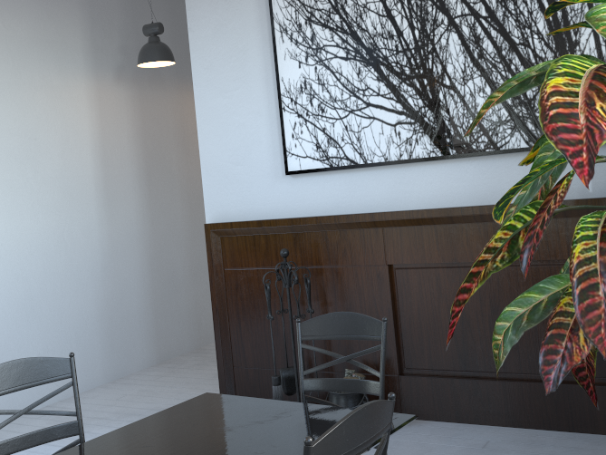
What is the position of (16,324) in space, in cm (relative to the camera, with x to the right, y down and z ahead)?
(-202, 68, 568)

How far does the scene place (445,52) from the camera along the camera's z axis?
4.50m

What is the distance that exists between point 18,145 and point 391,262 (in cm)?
286

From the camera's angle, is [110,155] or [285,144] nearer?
[285,144]

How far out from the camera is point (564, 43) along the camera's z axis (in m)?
4.18

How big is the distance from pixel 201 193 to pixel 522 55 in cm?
398

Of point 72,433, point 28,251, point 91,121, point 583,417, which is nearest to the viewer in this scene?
point 72,433

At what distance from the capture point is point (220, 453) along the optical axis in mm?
2399

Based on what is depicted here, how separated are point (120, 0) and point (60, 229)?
2090 mm

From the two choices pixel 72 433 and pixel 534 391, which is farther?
pixel 534 391

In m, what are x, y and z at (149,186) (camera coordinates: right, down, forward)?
(-1.34, -0.36, 6.96)

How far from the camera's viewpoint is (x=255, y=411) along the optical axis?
110 inches

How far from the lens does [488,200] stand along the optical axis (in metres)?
4.51

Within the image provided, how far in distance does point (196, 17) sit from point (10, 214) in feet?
6.31

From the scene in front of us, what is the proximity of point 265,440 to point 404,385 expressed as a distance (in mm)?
2485

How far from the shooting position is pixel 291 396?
525 cm

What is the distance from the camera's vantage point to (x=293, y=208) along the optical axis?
514 centimetres

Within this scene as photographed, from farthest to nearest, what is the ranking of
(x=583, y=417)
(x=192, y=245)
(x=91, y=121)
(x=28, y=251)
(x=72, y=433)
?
1. (x=192, y=245)
2. (x=91, y=121)
3. (x=28, y=251)
4. (x=583, y=417)
5. (x=72, y=433)

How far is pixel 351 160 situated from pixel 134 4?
3096 millimetres

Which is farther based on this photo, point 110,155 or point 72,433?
point 110,155

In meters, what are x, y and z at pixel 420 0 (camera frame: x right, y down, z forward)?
(0.68, -1.30, 4.53)

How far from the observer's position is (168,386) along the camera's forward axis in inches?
242

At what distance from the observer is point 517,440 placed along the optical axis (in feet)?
14.2
